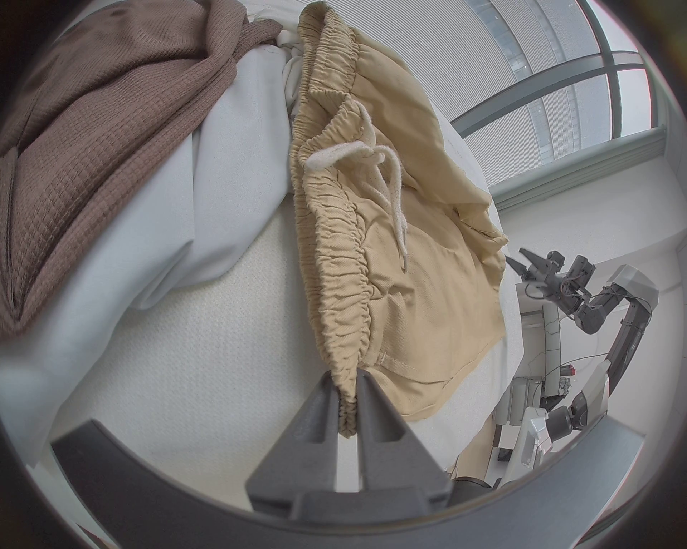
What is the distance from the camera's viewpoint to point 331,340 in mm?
73

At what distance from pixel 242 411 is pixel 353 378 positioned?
53 mm

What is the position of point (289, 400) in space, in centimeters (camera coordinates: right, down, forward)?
(-2.7, 6.2, 7.8)

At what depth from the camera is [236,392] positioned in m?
0.066

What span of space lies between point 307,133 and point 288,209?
1.92 inches

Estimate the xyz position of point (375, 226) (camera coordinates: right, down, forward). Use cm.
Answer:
(1.9, -2.8, 10.5)

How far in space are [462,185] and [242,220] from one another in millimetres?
192

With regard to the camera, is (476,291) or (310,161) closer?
(310,161)

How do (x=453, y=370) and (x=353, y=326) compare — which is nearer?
(x=353, y=326)

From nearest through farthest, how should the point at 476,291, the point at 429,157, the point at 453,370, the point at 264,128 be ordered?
the point at 264,128 → the point at 429,157 → the point at 453,370 → the point at 476,291

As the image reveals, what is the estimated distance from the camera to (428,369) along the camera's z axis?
0.124 meters

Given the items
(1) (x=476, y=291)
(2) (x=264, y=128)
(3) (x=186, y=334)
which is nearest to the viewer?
(3) (x=186, y=334)

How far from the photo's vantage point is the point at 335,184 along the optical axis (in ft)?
0.309

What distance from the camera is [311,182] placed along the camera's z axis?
8.6 cm

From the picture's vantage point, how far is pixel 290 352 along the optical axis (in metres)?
0.086

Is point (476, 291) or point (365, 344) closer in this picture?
point (365, 344)

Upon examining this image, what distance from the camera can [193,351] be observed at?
6.0 centimetres

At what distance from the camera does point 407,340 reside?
0.104m

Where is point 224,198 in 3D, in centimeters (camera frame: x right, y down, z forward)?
(-5.0, -3.2, 6.5)

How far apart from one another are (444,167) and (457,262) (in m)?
0.123

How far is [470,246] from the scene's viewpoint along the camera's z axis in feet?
0.846

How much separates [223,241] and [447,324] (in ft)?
0.625

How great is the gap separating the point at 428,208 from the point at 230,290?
0.630 ft
